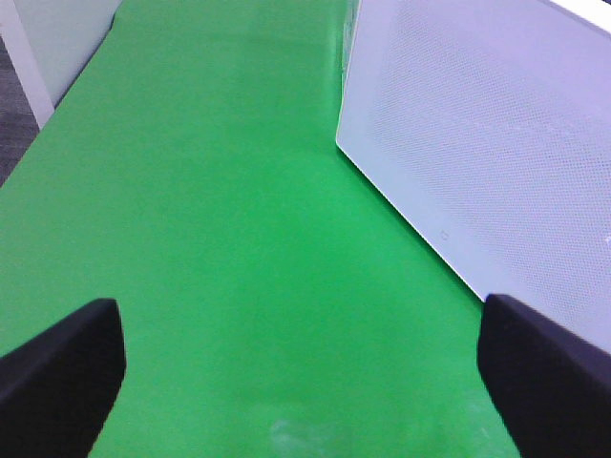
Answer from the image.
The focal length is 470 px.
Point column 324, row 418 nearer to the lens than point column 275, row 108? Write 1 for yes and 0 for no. 1
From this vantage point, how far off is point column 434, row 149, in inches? 16.3 inches.
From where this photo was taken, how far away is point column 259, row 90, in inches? 25.3 inches.
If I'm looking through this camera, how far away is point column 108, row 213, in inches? 18.9 inches.
